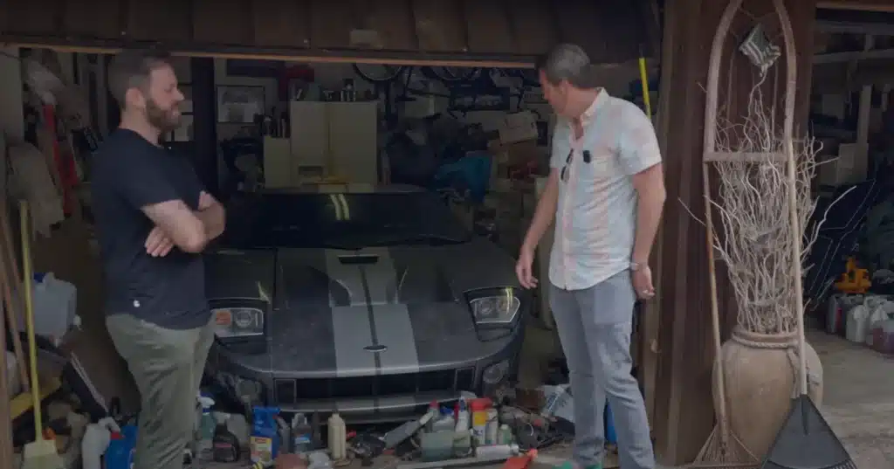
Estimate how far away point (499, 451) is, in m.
3.711
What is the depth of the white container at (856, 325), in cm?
593.0
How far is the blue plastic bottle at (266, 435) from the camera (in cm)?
360.9
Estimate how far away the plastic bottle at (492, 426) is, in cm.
378.5
